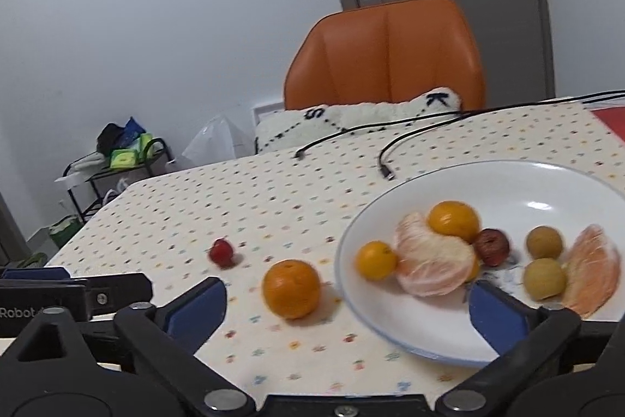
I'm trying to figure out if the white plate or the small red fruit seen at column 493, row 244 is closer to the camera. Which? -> The small red fruit
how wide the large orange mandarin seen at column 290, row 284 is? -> Approximately 1.5 inches
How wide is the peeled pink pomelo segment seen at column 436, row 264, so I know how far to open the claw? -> Approximately 1.7 inches
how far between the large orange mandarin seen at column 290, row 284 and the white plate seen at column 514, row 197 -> Approximately 7.3 inches
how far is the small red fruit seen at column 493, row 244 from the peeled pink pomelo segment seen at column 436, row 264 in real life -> Approximately 1.9 inches
